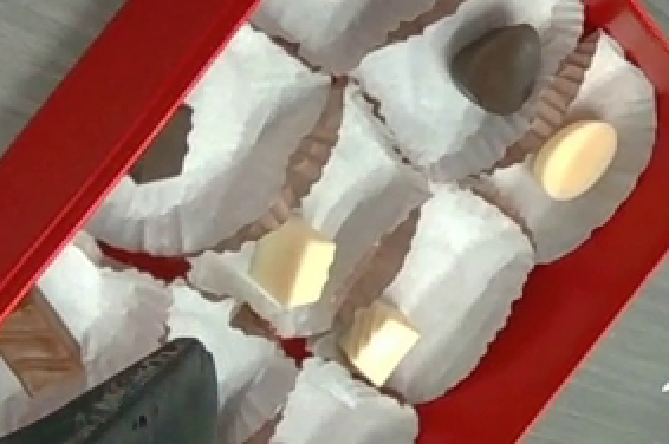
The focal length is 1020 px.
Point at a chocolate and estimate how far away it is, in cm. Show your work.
Pixel: (497, 62)
Edges: (495, 29), (495, 114)
Size in pixels = 114 - 29 = 85 px
Physical size ≈ 3.1 cm
Depth = focal length × physical size / size in pixels = 1020 × 3.1 / 85 = 37.2 cm
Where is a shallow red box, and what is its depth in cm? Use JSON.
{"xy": [36, 197], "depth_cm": 28.2}
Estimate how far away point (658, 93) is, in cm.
41.4
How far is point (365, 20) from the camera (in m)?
0.337
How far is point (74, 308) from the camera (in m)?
0.326
